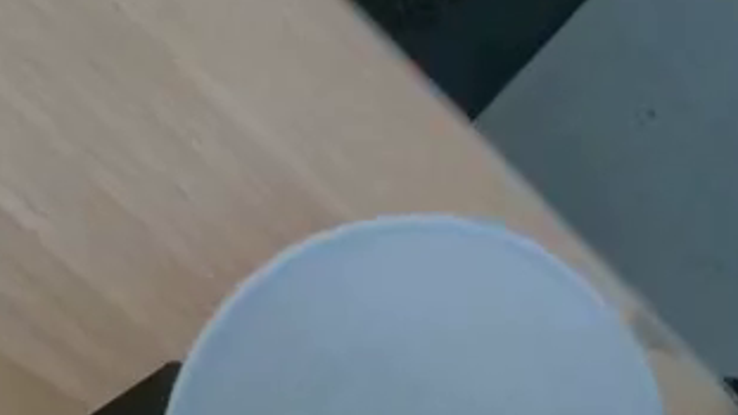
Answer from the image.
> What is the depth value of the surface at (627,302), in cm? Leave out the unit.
14.0
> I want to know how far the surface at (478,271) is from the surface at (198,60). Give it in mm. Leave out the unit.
76
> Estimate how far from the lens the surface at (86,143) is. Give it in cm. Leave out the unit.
12.3
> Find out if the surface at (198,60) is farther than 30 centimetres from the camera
no
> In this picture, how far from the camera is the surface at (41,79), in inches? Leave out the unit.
4.9
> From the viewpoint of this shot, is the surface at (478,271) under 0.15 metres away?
yes
